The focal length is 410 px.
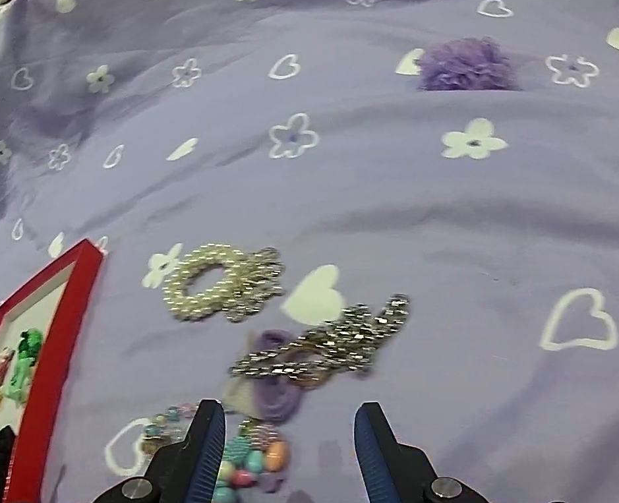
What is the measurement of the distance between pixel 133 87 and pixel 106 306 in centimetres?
34.7

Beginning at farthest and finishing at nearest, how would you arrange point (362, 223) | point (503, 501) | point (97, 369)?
point (97, 369) → point (362, 223) → point (503, 501)

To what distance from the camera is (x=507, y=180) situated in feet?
0.69

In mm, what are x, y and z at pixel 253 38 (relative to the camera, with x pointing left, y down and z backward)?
(65, -268, -455)

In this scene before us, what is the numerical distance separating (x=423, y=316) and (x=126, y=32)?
21.76 inches

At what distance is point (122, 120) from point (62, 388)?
39.0 centimetres

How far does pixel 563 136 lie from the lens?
21.1cm

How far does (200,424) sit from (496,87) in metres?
0.28

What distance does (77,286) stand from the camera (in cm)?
33.4

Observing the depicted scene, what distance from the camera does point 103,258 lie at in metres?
0.38

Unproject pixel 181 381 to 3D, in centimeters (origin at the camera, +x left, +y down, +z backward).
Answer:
(7.6, 7.7, -22.5)

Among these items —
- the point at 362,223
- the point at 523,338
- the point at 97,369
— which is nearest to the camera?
the point at 523,338

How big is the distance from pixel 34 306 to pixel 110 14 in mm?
422

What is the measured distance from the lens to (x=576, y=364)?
4.96 inches

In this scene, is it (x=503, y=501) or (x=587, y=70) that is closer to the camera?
(x=503, y=501)

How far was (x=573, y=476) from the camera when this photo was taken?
3.84 inches

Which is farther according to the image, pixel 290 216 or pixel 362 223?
pixel 290 216

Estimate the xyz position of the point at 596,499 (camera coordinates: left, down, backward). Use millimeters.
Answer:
(-100, 78, -92)

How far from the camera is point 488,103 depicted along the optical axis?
0.25 meters

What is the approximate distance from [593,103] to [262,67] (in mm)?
348

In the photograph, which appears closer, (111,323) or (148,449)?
(148,449)

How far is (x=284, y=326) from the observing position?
8.68 inches

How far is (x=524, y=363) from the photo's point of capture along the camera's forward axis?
0.484 feet
